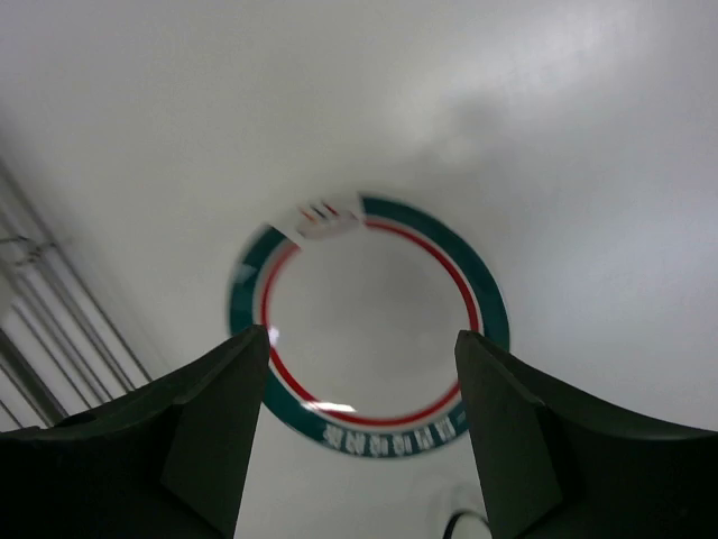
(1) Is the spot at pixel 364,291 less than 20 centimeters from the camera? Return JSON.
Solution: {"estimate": false}
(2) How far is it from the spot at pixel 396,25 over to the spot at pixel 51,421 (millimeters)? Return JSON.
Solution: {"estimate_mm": 485}
